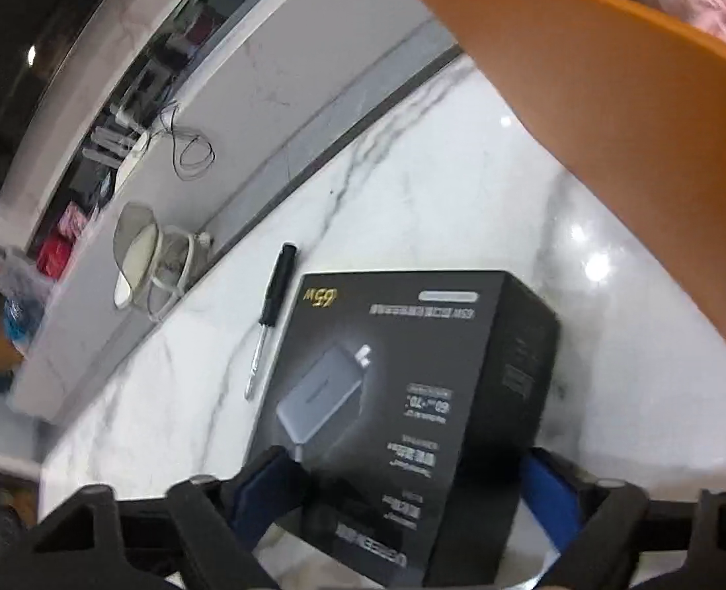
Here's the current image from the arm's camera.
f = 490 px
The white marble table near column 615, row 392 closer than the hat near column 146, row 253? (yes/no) yes
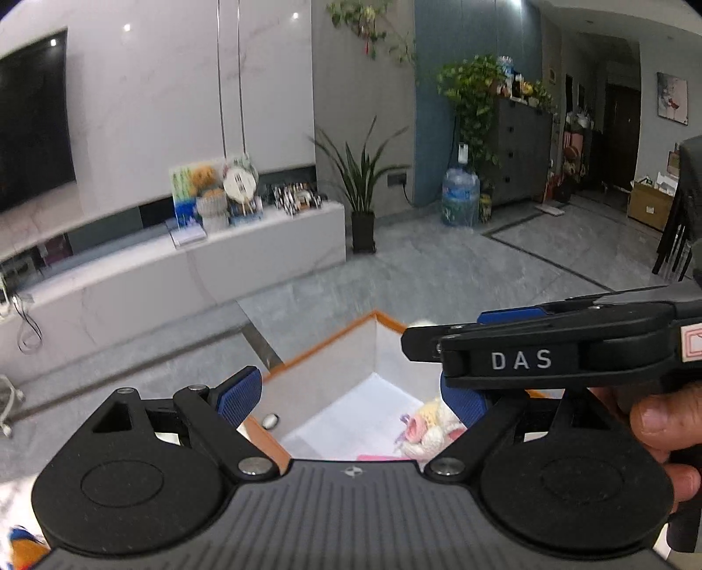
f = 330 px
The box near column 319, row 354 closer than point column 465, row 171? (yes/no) yes
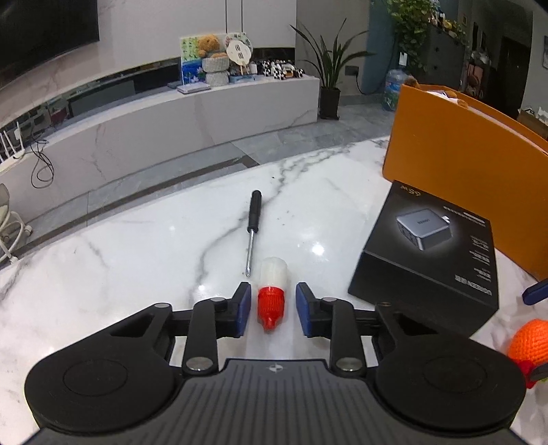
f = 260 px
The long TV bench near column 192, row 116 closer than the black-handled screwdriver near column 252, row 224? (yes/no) no
